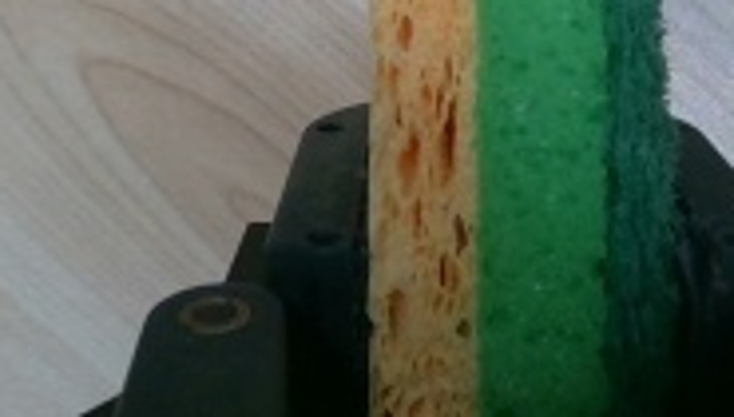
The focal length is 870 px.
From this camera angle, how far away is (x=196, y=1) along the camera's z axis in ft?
0.562

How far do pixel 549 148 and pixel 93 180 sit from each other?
0.129 meters

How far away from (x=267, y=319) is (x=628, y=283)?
30 mm

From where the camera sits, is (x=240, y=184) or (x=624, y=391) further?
(x=240, y=184)

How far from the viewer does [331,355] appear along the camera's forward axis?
0.258 feet

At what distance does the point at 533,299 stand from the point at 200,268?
0.118 meters

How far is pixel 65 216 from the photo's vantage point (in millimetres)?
181

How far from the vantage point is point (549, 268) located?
7.2 centimetres

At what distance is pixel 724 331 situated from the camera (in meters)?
0.074

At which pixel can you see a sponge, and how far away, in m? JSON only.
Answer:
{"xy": [521, 220], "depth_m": 0.072}

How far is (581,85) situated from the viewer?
72 mm

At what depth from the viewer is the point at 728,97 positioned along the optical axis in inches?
6.52

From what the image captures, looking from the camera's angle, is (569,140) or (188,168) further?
(188,168)

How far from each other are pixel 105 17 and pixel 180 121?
1.00 inches

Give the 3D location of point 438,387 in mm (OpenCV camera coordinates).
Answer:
(6, 15, 74)

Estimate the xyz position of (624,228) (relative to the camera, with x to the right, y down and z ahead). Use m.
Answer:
(0.022, 0.002, 0.072)

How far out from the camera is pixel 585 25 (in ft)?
0.235
